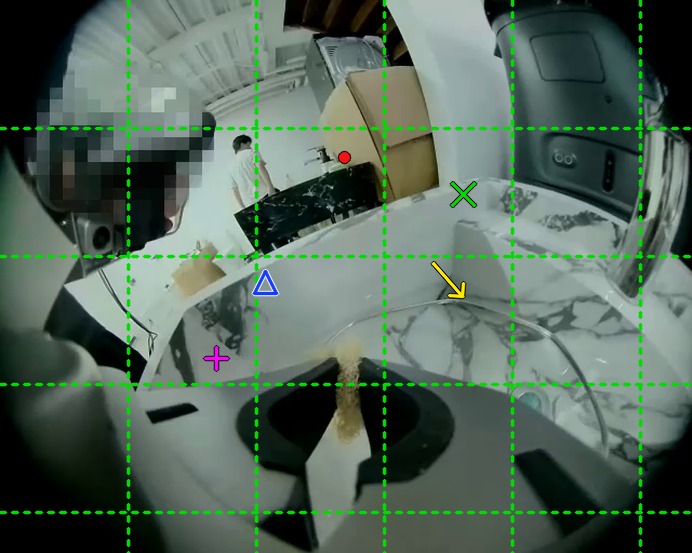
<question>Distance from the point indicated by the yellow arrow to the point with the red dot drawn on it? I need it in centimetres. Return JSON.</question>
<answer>{"result_cm": 77.3}</answer>
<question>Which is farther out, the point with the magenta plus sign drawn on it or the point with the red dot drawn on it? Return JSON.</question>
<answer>{"result": "point with the red dot drawn on it"}</answer>
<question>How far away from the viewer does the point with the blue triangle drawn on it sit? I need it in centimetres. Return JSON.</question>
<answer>{"result_cm": 13.6}</answer>
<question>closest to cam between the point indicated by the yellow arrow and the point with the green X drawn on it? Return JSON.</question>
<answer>{"result": "point with the green X drawn on it"}</answer>
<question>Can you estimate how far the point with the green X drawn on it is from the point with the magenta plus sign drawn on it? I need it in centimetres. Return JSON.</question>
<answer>{"result_cm": 35.9}</answer>
